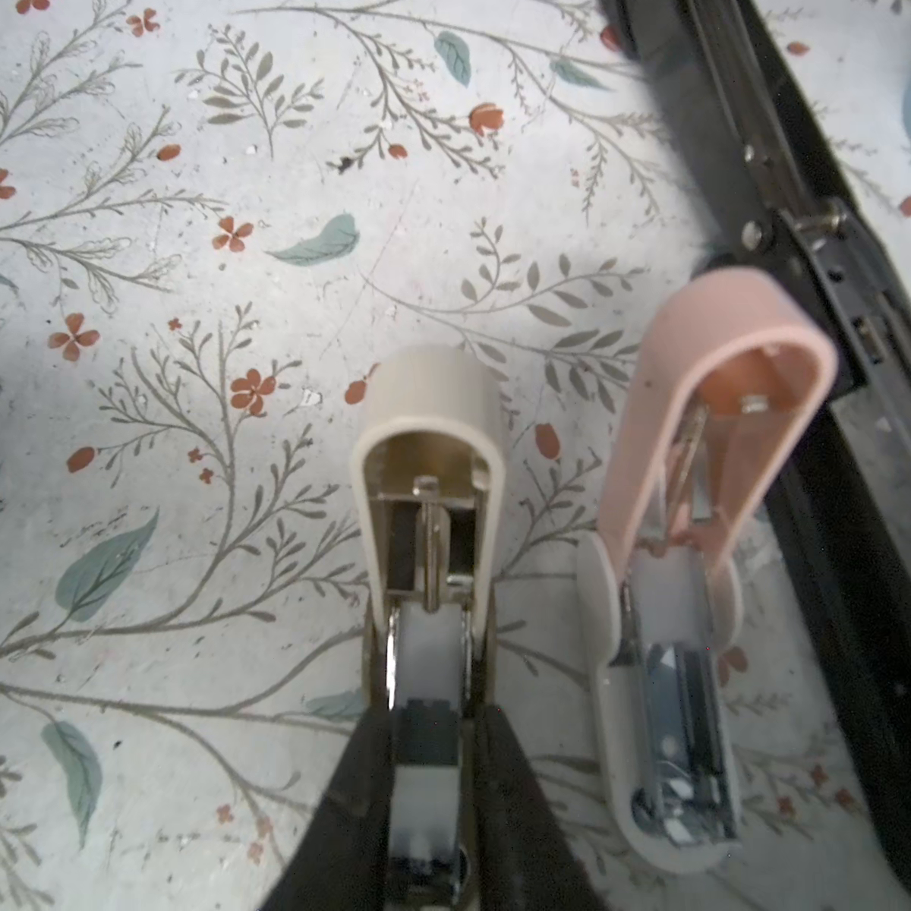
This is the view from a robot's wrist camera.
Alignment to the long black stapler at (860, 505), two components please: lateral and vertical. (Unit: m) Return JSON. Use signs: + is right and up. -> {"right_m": 0.094, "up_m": 0.026}
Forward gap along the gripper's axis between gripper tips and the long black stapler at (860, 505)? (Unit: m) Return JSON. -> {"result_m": 0.031}
